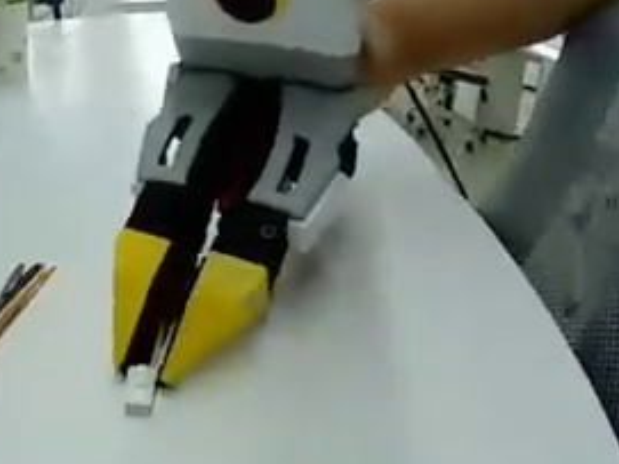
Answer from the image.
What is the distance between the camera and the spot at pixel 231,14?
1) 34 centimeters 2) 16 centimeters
2

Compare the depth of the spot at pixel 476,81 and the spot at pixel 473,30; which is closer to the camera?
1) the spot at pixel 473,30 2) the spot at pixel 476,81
1

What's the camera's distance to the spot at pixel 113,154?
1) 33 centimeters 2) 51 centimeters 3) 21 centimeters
1

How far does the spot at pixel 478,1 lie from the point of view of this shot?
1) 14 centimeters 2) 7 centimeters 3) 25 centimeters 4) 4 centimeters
3

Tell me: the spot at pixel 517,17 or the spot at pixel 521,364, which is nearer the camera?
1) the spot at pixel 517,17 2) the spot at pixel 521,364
2

